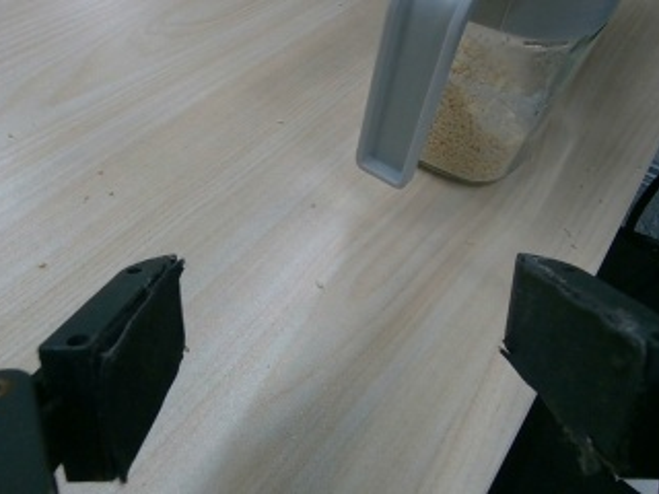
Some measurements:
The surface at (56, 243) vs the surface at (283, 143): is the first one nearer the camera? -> yes
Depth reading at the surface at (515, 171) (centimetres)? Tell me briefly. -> It's about 20.8 centimeters away.
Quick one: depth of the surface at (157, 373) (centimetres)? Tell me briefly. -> Estimated at 8.1 centimeters.
